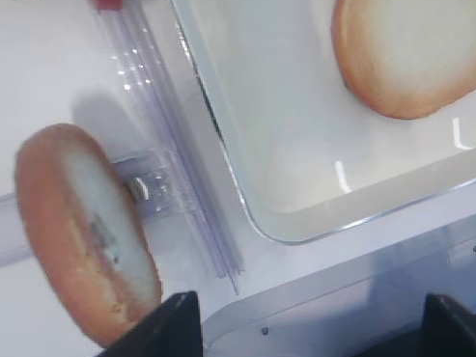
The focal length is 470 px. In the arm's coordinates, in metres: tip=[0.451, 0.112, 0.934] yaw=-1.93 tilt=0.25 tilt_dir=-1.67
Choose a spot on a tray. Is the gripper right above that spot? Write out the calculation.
Tray: pixel (320, 164)
Spot straight below the gripper: (240, 171)
Gap right in the picture ~ 0.048 m
Gap up in the picture ~ 0.001 m
Picture right, in the arm's axes = (cos(yaw), sin(yaw)) = (cos(-1.93), sin(-1.93)) = (-0.352, -0.936)
Picture up, in the arm's axes = (-sin(yaw), cos(yaw)) = (0.936, -0.352)
Move = gap right * picture right + gap up * picture up = 0.048 * (-0.352, -0.936) + 0.001 * (0.936, -0.352) = (-0.016, -0.045) m
Target = tip + move = (0.451, 0.112) + (-0.016, -0.045) = (0.435, 0.067) m
Length of the move = sqrt((-0.016)**2 + (-0.045)**2) = 0.048 m
Lined up (within 0.02 m)? 0.048 >= 0.02, so no
